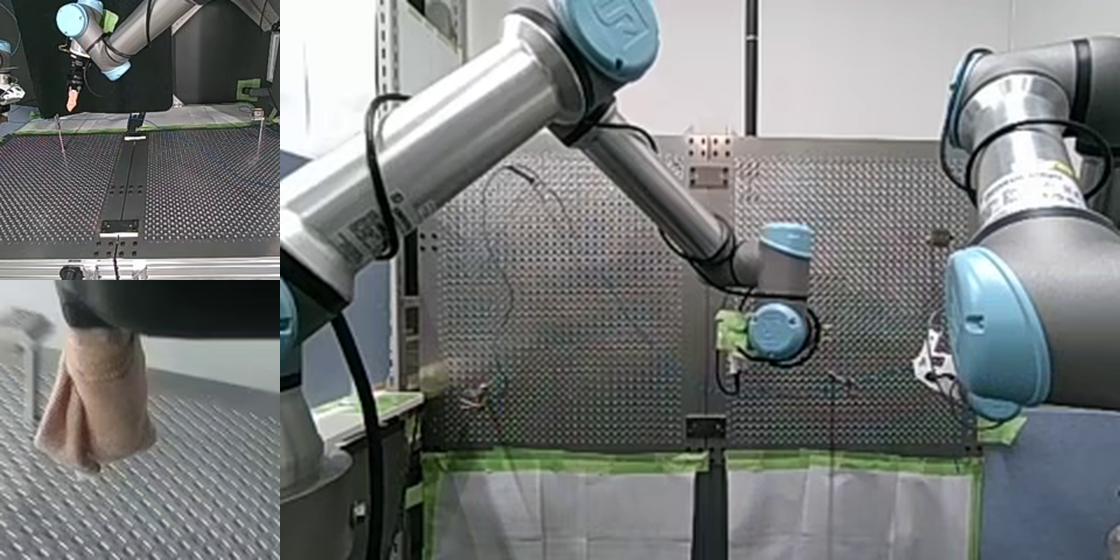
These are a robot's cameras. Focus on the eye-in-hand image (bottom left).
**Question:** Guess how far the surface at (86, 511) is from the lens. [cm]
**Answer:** 53.5 cm.

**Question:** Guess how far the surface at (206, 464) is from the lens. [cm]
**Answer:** 61.3 cm.

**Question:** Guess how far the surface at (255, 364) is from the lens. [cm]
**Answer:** 88.0 cm.

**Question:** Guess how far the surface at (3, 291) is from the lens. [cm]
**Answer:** 120.0 cm.

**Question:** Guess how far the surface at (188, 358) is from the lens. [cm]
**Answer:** 88.7 cm.

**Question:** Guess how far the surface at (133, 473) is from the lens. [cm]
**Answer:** 58.6 cm.

